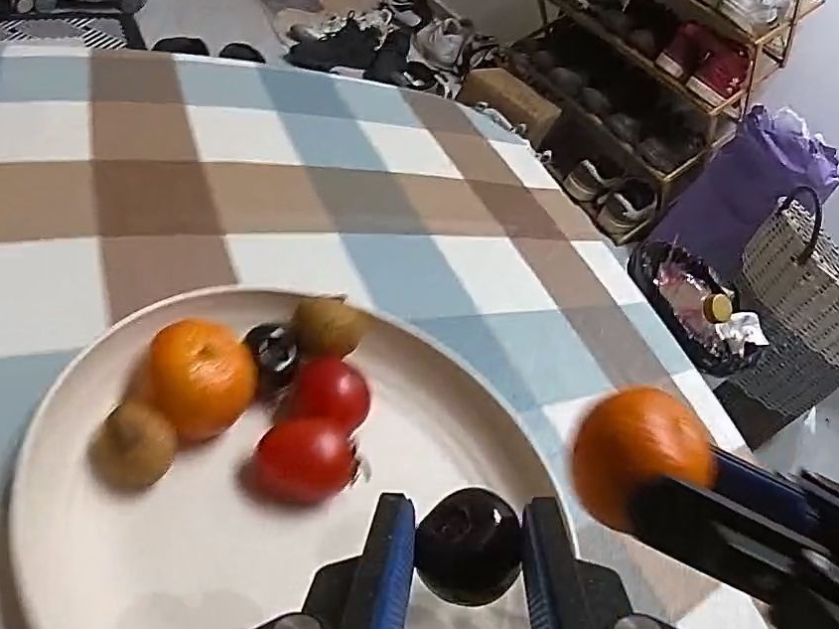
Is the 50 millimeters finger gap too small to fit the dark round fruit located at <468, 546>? no
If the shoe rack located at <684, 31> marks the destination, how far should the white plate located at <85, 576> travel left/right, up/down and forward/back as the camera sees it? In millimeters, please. right 765 millimeters, up 1024 millimeters, forward 1357 millimeters
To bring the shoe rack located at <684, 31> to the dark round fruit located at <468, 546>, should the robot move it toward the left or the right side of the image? left
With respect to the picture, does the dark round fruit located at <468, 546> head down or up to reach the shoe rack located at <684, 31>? up
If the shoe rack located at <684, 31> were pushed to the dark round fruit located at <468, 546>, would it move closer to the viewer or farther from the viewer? closer
